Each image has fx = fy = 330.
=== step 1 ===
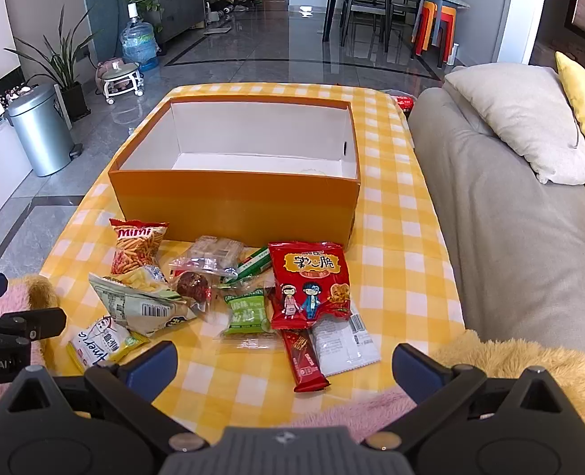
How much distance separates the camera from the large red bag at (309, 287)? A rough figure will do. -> Around 348 mm
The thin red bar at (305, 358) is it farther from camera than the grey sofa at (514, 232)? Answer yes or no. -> No
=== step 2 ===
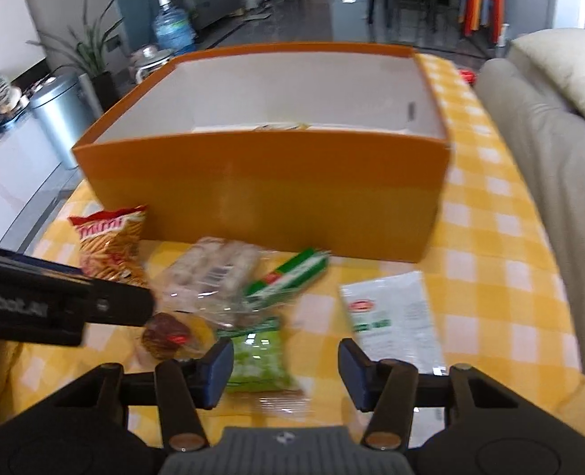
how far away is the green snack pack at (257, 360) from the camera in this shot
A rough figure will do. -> Around 189 mm
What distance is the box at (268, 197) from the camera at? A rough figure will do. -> Around 242 mm
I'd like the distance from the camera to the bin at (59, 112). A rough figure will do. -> Around 1078 mm
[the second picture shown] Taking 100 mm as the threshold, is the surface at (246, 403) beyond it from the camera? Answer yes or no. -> Yes
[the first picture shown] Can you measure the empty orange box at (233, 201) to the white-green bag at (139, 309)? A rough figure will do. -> Around 157 mm
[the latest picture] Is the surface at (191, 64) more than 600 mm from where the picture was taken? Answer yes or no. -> No
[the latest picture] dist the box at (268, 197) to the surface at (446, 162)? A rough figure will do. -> Around 125 mm
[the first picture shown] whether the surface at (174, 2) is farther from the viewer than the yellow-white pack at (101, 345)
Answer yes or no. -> Yes
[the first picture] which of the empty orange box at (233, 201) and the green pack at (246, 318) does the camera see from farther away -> The empty orange box
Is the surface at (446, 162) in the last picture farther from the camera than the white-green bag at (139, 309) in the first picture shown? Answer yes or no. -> No
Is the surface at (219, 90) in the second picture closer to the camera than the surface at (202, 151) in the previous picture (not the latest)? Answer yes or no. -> Yes
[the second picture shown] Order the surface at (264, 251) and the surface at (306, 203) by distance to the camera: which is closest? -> The surface at (306, 203)
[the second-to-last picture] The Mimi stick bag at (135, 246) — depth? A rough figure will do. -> Around 360 mm
